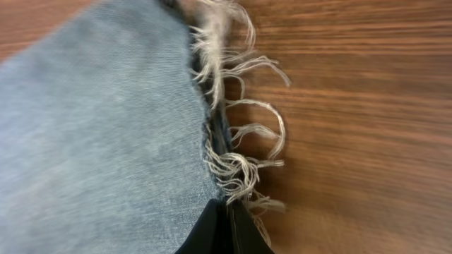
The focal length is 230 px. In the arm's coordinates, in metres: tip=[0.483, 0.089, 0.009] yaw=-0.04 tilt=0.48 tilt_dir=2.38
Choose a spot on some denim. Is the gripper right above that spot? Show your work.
Denim: pixel (109, 188)
Spot straight below the gripper: (234, 197)
Offset right in the image ≈ -0.074 m
Offset up in the image ≈ -0.005 m, ignoring height (the point only appears above the landing spot because of the viewpoint)
Image right, in the arm's axes = (cos(yaw), sin(yaw)) = (cos(-0.04), sin(-0.04)) = (0.999, -0.040)
Image up, in the arm's axes = (-sin(yaw), cos(yaw)) = (0.040, 0.999)
Move = offset right * image right + offset up * image up = -0.074 * (0.999, -0.040) + (-0.005) * (0.040, 0.999) = (-0.074, -0.002) m
Goal = tip + move = (0.483, 0.089) + (-0.074, -0.002) = (0.409, 0.087) m
Distance to move = sqrt((-0.074)^2 + (-0.002)^2) = 0.074 m
Lined up (within 0.02 m)? 0.074 >= 0.02, so no
